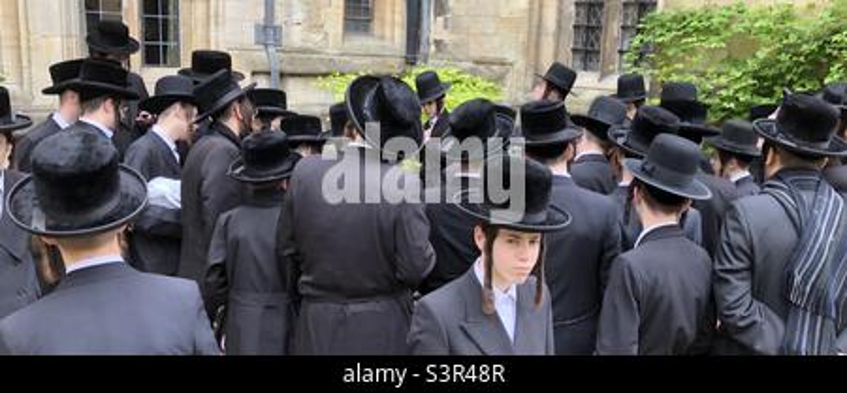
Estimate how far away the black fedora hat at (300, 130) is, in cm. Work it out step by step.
Edges: (280, 128), (322, 127)
True size ≈ 31.0 cm
Size in the image = √((322 - 280)² + (128 - 127)²) = 42 px
Focal length ≈ 730 px
Depth = focal length × true size / size in the image = 730 × 31.0 / 42 = 538.8 cm
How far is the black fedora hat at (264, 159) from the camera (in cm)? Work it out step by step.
Edges: (236, 157), (300, 157)
True size ≈ 33.5 cm
Size in the image = 300 - 236 = 64 px
Depth = focal length × true size / size in the image = 730 × 33.5 / 64 = 382.1 cm
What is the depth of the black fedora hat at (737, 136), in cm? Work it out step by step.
Edges: (708, 139), (760, 151)
True size ≈ 34.5 cm
Size in the image = √((760 - 708)² + (151 - 139)²) = 53 px
Depth = focal length × true size / size in the image = 730 × 34.5 / 53 = 475.2 cm
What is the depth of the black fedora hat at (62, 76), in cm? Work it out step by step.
Edges: (41, 92), (83, 59)
True size ≈ 41.6 cm
Size in the image = √((83 - 41)² + (92 - 59)²) = 53 px
Depth = focal length × true size / size in the image = 730 × 41.6 / 53 = 573.0 cm
